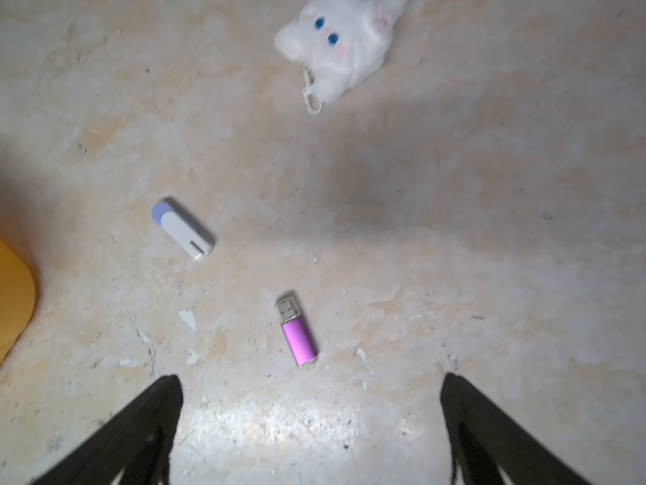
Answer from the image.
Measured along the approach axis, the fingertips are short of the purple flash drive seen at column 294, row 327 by 99 millimetres.
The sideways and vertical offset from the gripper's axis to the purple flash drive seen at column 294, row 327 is 9 millimetres left and 65 millimetres down.
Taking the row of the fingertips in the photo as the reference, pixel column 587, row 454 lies below it.
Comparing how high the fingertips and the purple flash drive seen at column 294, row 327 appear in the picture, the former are lower.
